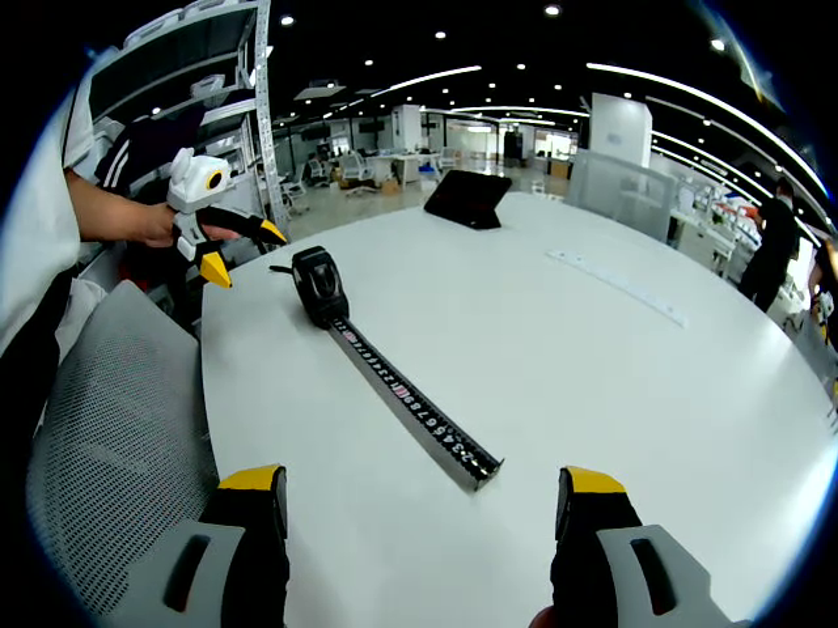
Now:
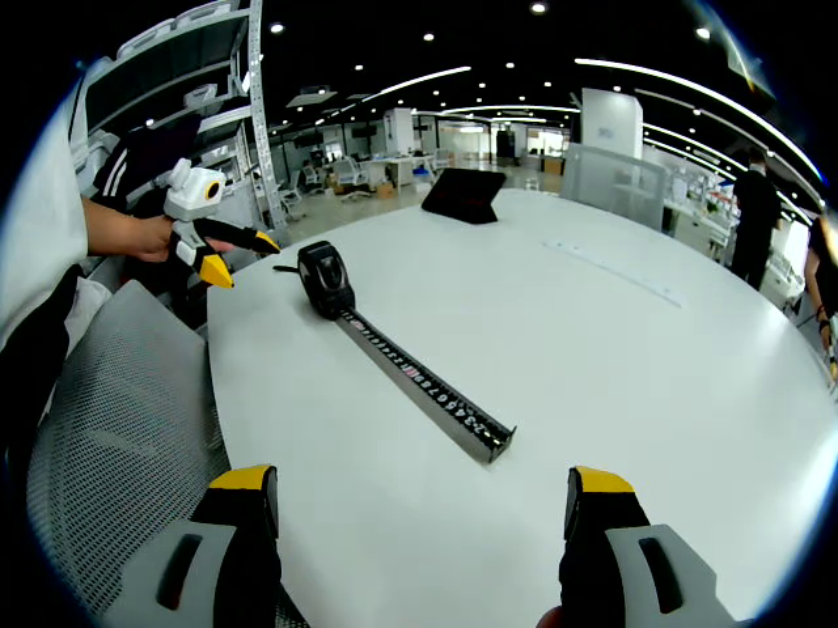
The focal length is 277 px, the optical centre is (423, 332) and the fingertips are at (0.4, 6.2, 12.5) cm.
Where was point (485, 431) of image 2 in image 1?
[472, 459]
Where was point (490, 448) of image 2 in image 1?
[476, 478]
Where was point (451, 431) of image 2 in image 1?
[438, 456]
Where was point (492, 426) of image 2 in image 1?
[480, 455]
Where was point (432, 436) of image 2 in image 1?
[420, 458]
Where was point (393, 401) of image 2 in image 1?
[382, 418]
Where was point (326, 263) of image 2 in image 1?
[319, 271]
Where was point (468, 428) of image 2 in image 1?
[455, 456]
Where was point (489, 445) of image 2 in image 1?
[475, 475]
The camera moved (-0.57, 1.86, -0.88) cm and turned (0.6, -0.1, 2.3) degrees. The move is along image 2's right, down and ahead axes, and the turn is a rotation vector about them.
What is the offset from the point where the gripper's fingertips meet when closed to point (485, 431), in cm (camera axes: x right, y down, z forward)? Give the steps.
Match in image 1: (472, 459)
Lens distortion: too large to triangulate
Estimated depth ≈ 18.4 cm
Right of the camera ≈ 4.4 cm
Down from the camera ≈ 7.0 cm
Offset = (right, down, depth) - fingertips = (4.4, 7.0, 18.4) - (0.4, 6.2, 12.5) = (4.0, 0.8, 5.9) cm
Between the fingers? no
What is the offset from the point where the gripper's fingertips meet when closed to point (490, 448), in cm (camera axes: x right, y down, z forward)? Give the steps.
Match in image 1: (476, 478)
Lens distortion: too large to triangulate
Estimated depth ≈ 17.3 cm
Right of the camera ≈ 4.5 cm
Down from the camera ≈ 7.9 cm
Offset = (right, down, depth) - fingertips = (4.5, 7.9, 17.3) - (0.4, 6.2, 12.5) = (4.1, 1.7, 4.8) cm
Between the fingers? no
